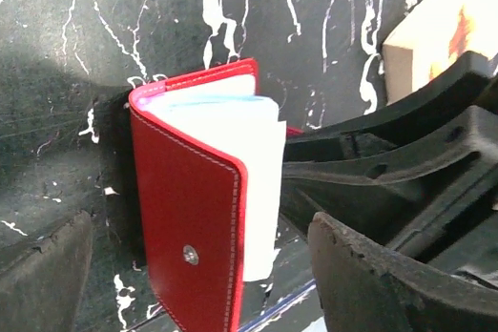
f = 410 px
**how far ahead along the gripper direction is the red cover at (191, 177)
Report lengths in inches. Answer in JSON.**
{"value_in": 0.6}

